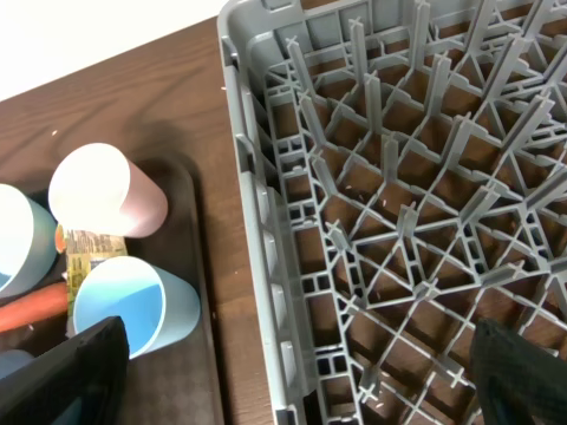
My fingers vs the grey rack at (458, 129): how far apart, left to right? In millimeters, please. right: 107mm
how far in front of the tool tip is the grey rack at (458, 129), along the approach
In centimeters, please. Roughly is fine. 20cm
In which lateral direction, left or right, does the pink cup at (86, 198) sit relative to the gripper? left
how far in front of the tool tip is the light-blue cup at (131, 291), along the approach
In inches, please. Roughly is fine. 8in
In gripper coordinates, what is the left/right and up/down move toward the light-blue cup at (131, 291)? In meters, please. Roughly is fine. left: 0.15m, then down: 0.13m
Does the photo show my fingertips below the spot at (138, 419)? no
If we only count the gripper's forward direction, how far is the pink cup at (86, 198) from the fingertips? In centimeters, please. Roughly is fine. 25cm
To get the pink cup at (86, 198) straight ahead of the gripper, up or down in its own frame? down
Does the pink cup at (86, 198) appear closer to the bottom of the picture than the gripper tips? no
